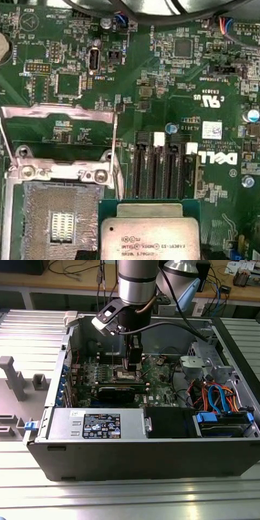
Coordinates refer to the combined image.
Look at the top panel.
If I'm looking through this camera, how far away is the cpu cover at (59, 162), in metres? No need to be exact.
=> 0.23 m
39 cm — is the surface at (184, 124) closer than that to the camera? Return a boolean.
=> true
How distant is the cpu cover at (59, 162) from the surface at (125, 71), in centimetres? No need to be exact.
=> 7 cm
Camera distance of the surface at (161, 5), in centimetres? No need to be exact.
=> 25 cm
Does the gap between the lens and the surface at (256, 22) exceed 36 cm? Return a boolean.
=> false
